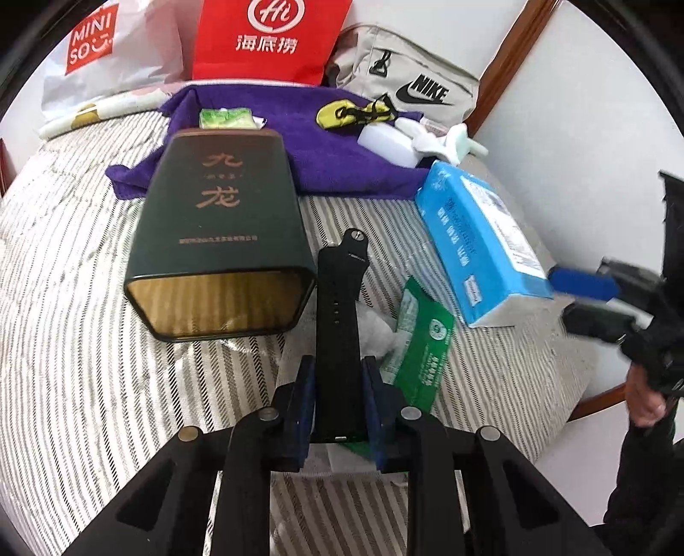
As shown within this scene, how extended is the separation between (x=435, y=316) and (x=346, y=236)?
3.64 inches

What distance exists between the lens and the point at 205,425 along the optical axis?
10.9 cm

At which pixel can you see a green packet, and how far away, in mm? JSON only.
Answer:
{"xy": [421, 342], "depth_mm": 170}

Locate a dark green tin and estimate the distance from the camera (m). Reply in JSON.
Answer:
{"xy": [222, 239], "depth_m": 0.090}

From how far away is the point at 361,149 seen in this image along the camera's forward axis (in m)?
0.285

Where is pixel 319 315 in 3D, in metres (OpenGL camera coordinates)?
(-0.009, -0.009, -0.133)

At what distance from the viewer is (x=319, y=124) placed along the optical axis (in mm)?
286

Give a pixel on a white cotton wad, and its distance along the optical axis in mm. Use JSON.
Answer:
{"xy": [375, 329], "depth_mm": 144}

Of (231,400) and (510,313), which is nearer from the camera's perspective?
(231,400)

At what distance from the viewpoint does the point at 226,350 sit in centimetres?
13.1

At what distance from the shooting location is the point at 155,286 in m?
0.079

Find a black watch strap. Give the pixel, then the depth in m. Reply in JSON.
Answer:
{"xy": [342, 300], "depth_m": 0.142}

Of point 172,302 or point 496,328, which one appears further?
point 496,328

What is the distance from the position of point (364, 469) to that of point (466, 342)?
12.6cm

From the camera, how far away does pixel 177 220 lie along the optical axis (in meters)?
0.088

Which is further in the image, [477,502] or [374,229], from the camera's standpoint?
[374,229]

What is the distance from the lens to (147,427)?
0.095m

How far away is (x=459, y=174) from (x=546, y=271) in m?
0.279

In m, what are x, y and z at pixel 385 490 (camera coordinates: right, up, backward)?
(0.027, -0.110, -0.118)

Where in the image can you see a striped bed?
(85, 342)

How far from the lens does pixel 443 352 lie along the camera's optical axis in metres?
0.175

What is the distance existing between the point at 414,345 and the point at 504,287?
7.6 centimetres
